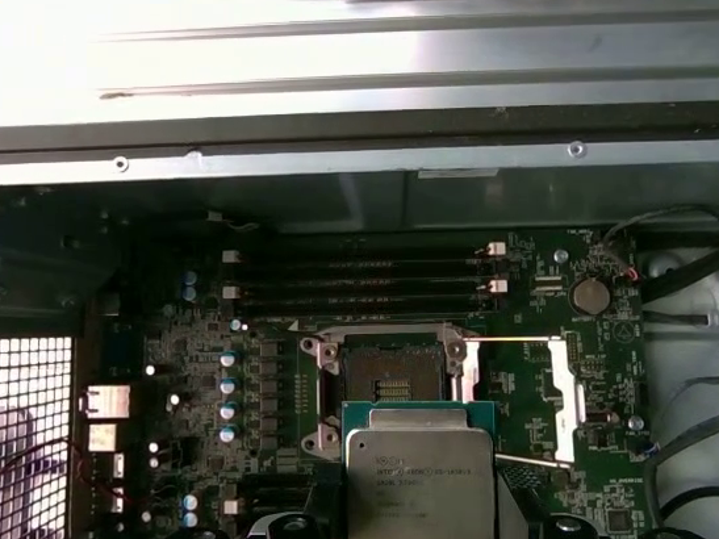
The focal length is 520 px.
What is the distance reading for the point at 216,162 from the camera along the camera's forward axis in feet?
0.520

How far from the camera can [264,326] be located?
11.93 inches

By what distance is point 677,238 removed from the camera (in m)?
0.303

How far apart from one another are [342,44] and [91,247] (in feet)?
0.661

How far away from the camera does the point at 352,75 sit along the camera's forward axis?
1.097ft

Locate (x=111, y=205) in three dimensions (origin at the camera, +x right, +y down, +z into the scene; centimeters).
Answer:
(-11.3, -2.9, 23.9)

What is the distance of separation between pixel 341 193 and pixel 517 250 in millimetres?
125

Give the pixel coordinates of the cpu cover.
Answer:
(561, 395)

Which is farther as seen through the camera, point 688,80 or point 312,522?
point 688,80

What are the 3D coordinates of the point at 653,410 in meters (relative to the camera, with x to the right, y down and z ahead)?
(0.171, 0.082, 0.293)

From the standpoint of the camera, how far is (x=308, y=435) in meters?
0.294

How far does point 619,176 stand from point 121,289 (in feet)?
0.848

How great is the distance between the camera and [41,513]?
0.247m

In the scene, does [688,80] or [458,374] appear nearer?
[458,374]

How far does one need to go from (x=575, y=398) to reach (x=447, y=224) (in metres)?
0.112

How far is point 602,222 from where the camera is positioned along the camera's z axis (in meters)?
0.287

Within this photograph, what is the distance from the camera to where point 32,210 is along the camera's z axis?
20.2 centimetres

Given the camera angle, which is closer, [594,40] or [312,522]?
[312,522]
